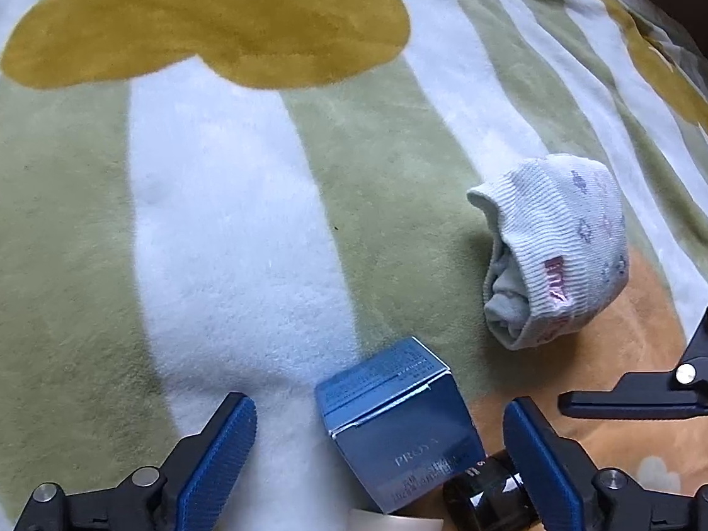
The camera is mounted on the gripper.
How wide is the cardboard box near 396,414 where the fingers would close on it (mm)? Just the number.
37

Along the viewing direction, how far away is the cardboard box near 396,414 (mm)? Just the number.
101

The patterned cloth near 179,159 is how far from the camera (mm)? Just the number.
113

